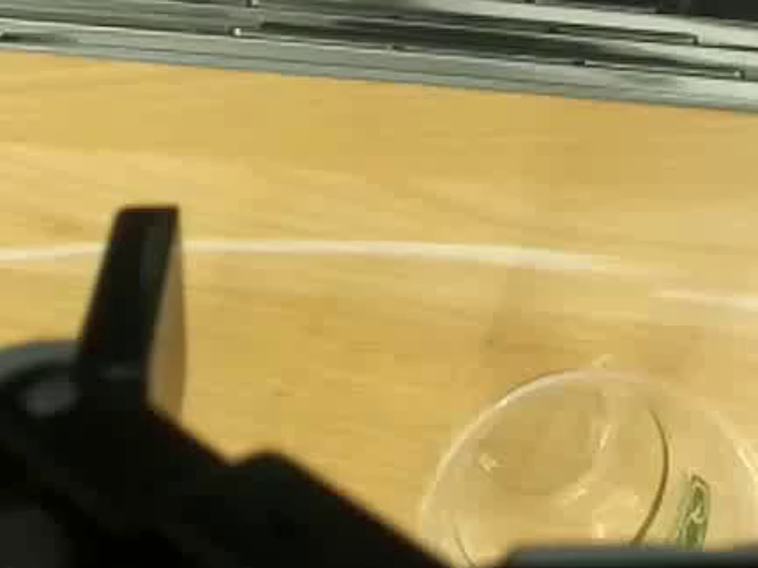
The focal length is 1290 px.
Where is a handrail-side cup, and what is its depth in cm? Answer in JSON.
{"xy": [576, 464], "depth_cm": 44.8}
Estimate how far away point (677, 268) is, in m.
0.438
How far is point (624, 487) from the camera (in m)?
0.449
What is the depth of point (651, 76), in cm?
44.4
